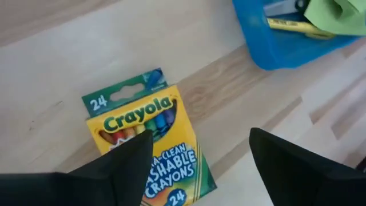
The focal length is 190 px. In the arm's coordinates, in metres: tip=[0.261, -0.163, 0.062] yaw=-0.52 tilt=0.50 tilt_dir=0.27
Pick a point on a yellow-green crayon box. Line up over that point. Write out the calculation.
Yellow-green crayon box: at (164, 153)
Spot straight below the gripper: (177, 128)
Gap right in the picture: about -0.011 m
Gap up in the picture: about -0.019 m
Picture right, in the arm's axes = (cos(yaw), sin(yaw)) = (cos(-0.52), sin(-0.52)) = (0.868, -0.497)
Picture up, in the arm's axes = (-sin(yaw), cos(yaw)) = (0.497, 0.868)
Move = gap right * picture right + gap up * picture up = -0.011 * (0.868, -0.497) + (-0.019) * (0.497, 0.868) = (-0.019, -0.011) m
New position = tip + move = (0.261, -0.163) + (-0.019, -0.011) = (0.242, -0.174) m
Length of the move = sqrt((-0.019)^2 + (-0.011)^2) = 0.022 m
Lined up to begin with (within 0.02 m)? 0.022 >= 0.02, so no
